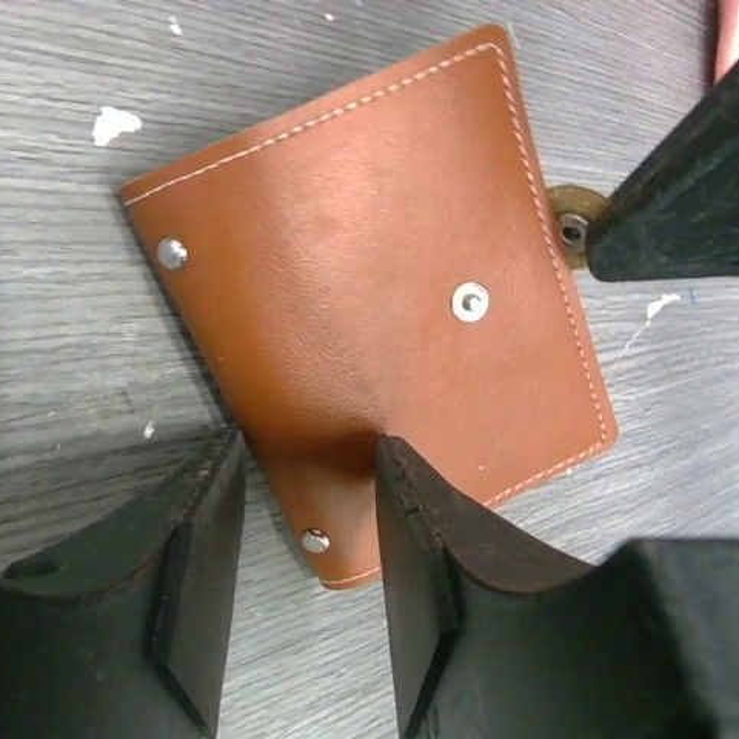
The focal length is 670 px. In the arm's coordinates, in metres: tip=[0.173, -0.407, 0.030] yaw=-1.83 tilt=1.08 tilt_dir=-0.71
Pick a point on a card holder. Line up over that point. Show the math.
Card holder: at (374, 324)
Where the gripper would land: (307, 453)
Error right in the image ≈ 0.004 m
Error up in the image ≈ 0.027 m
Image right, in the arm's axes = (cos(yaw), sin(yaw)) = (cos(-1.83), sin(-1.83)) = (-0.256, -0.967)
Image up, in the arm's axes = (-sin(yaw), cos(yaw)) = (0.967, -0.256)
Move = error right × image right + error up × image up = 0.004 × (-0.256, -0.967) + 0.027 × (0.967, -0.256) = (0.025, -0.011) m
New position = tip + move = (0.173, -0.407) + (0.025, -0.011) = (0.198, -0.418) m
Distance to move = √(0.025² + (-0.011)²) = 0.027 m
Lined up before the move (within 0.02 m)? 0.027 ≥ 0.02, so no
